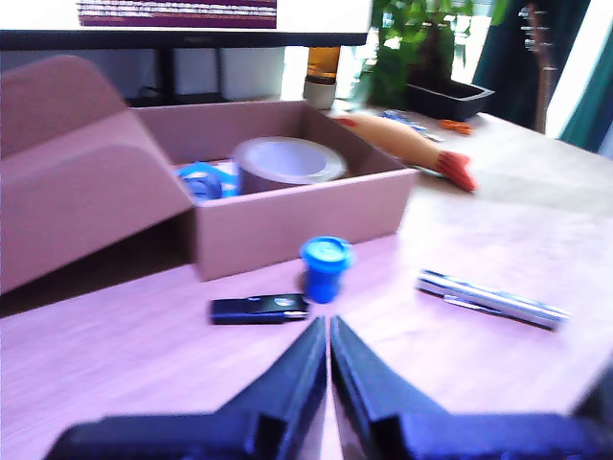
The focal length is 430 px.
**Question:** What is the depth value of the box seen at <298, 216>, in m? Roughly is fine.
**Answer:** 0.34

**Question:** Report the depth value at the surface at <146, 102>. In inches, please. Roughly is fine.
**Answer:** 24

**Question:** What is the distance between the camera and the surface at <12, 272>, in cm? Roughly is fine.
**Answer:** 26

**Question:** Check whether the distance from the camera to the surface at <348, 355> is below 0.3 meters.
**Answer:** Yes.

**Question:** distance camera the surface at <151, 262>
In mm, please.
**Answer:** 343

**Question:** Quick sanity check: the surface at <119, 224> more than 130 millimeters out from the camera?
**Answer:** Yes.

